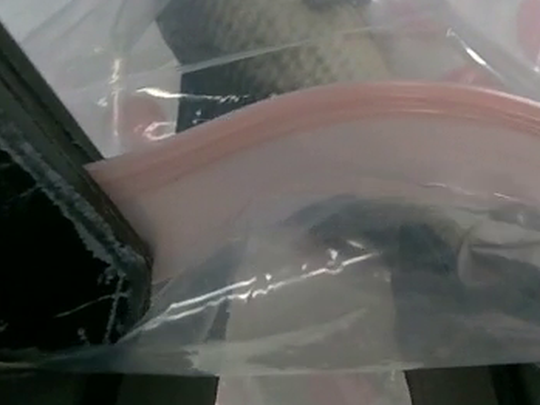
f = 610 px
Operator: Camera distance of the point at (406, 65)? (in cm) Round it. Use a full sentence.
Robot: The depth of the point at (406, 65) is 21 cm.
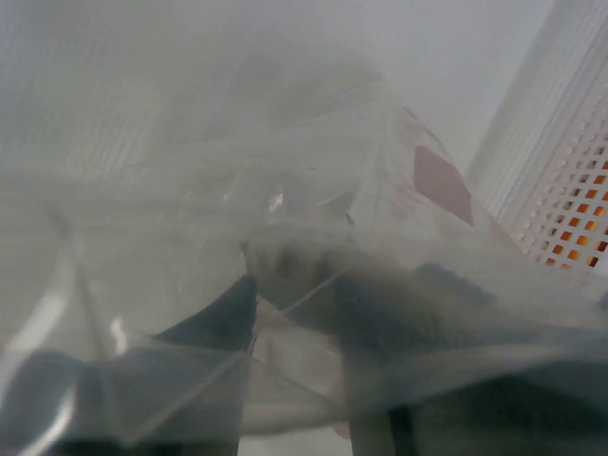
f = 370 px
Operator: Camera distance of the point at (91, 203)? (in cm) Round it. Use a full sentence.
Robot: The depth of the point at (91, 203) is 22 cm.
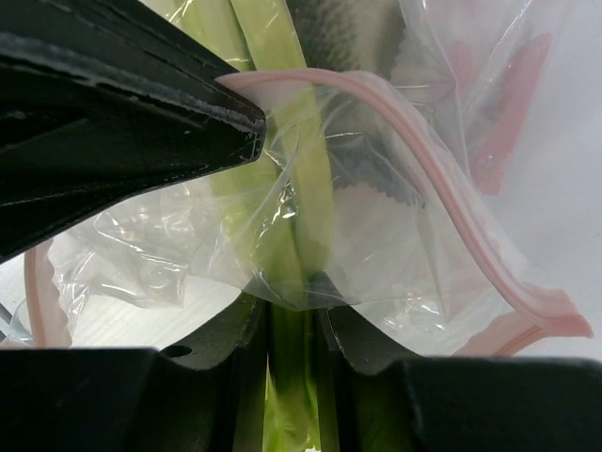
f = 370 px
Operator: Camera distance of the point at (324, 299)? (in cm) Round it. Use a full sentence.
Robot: The depth of the point at (324, 299) is 11 cm.
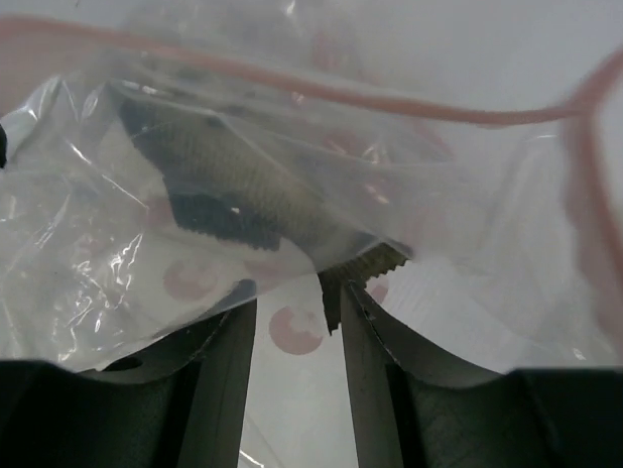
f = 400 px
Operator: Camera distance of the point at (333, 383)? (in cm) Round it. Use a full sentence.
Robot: The depth of the point at (333, 383) is 26 cm.
